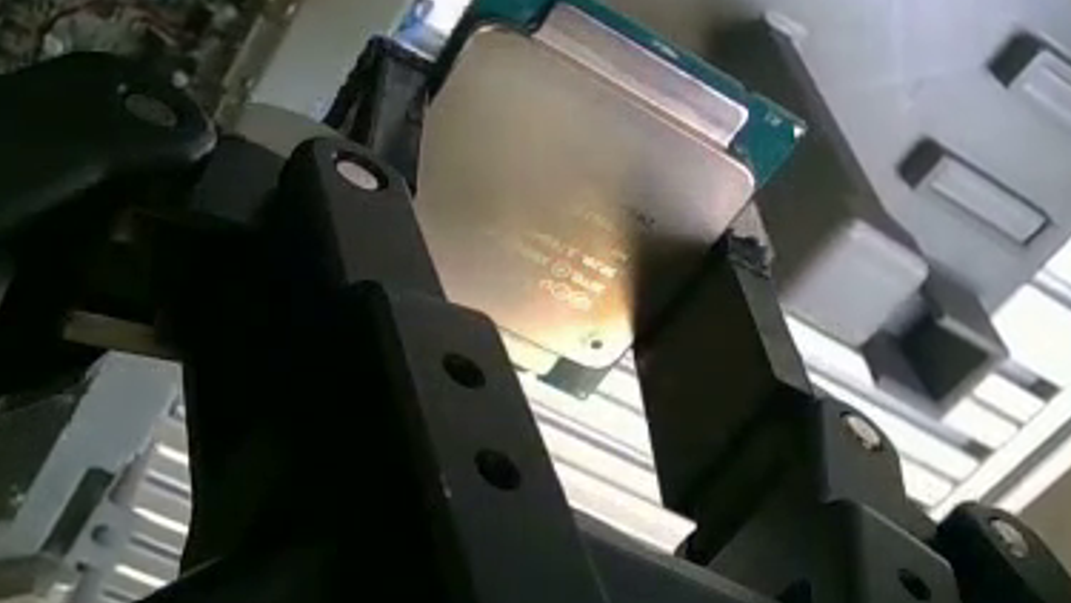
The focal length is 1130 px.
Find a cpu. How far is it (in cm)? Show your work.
Position in the image: (581, 207)
Opposite edges: (421, 95), (700, 262)
Size in the image = √((700 - 421)² + (262 - 95)²) = 325 px
Actual size ≈ 4.2 cm
Distance from the camera = focal length × actual size / size in the image = 1130 × 4.2 / 325 = 14.6 cm
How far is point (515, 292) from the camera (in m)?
0.149
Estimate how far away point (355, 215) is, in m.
0.102
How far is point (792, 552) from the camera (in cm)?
10.1
